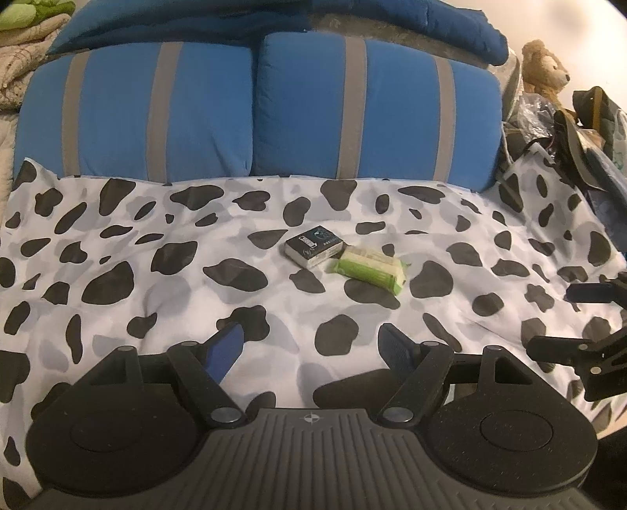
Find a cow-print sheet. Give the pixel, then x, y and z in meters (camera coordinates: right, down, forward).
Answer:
(156,251), at (-0.221, -0.015, 0.376)

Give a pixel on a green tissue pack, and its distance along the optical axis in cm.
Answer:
(370, 269), 38.5 cm

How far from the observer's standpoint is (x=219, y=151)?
513 millimetres

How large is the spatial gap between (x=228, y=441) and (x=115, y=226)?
1.696 ft

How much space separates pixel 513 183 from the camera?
56.1 centimetres

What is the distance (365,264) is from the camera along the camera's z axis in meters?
0.39

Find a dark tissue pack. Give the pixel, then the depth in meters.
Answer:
[313, 246], 0.405 meters

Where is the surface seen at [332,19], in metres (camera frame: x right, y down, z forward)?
(0.049, -0.562, 0.501)

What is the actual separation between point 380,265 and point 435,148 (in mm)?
354

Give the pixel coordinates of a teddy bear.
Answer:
(545,74)

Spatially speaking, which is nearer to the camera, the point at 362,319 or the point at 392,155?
the point at 362,319

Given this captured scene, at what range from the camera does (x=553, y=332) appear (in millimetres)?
318

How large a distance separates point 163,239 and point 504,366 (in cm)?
44.8

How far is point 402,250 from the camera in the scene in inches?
17.58

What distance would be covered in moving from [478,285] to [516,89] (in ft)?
2.26

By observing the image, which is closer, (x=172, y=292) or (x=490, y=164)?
(x=172, y=292)

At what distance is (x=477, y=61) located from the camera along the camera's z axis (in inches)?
22.08

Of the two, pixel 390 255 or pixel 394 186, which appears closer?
pixel 390 255

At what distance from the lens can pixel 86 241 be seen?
393 millimetres

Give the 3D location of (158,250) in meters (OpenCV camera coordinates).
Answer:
(-0.218, -0.017, 0.378)

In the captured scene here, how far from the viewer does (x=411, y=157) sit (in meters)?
0.57
